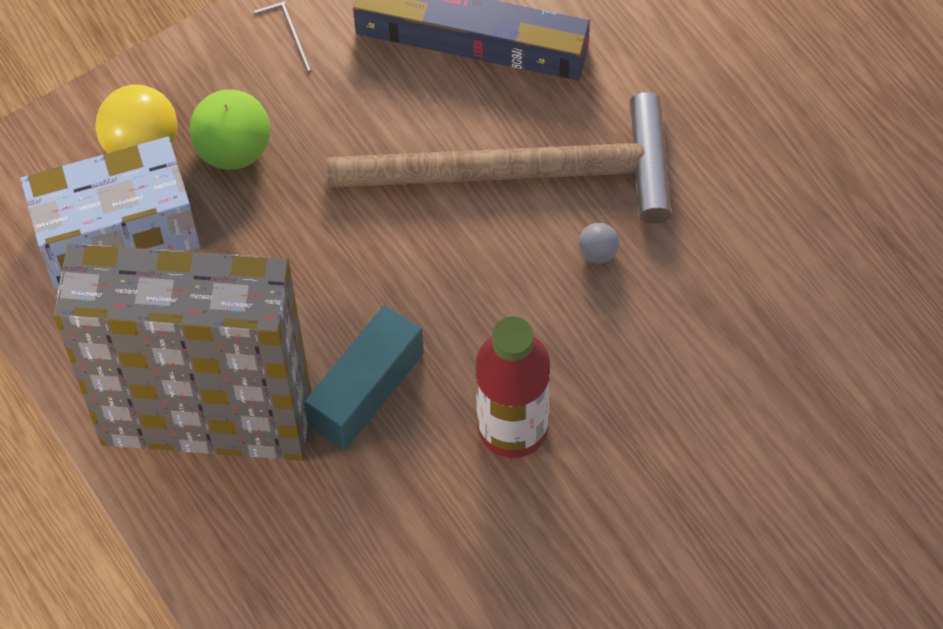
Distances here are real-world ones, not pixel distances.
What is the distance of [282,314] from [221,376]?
89 mm

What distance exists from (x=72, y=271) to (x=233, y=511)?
0.261m

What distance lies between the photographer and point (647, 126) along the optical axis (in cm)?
201.8

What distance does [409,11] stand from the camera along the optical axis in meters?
2.056

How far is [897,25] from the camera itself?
2091 millimetres

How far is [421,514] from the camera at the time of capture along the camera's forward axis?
74.52 inches

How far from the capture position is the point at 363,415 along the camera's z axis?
6.261 ft

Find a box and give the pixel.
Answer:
(481, 31)

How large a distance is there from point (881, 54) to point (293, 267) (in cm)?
53.3

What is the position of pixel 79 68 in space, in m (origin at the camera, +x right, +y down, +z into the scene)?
(-0.507, -0.318, 3.161)

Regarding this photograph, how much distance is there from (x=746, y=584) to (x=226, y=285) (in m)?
0.463

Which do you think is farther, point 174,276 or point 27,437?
point 27,437

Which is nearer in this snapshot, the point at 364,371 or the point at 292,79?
the point at 364,371

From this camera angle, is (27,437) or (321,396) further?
(27,437)

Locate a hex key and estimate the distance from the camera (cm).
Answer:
(292, 29), 209.5 cm

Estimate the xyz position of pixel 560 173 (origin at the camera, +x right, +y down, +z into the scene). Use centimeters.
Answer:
(7.3, -11.6, 201.2)

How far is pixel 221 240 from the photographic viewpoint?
2.006m

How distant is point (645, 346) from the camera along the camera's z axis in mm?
1956

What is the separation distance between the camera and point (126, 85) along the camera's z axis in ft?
6.810
